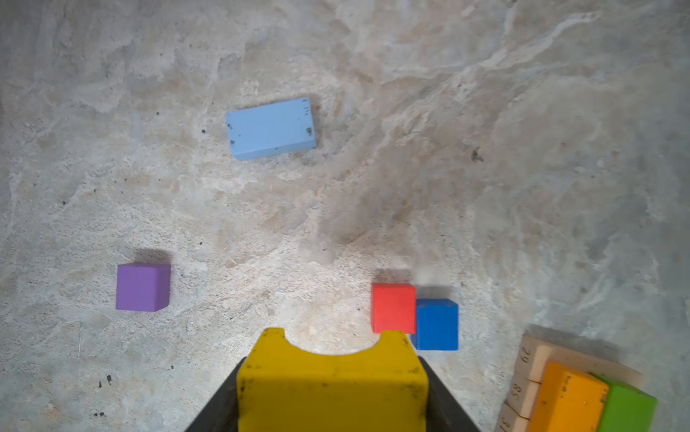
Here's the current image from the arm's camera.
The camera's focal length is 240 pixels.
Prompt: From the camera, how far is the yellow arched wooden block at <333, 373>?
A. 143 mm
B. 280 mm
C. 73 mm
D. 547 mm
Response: C

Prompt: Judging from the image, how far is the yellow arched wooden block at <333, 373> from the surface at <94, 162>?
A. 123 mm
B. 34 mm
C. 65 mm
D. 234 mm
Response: D

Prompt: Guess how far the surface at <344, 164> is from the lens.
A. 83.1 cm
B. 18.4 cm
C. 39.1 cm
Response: B

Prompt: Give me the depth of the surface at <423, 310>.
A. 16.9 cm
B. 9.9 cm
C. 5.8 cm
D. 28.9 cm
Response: A

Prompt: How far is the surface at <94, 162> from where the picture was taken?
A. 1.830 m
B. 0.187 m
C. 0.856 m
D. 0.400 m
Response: B

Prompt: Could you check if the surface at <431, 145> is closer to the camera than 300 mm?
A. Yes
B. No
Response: A

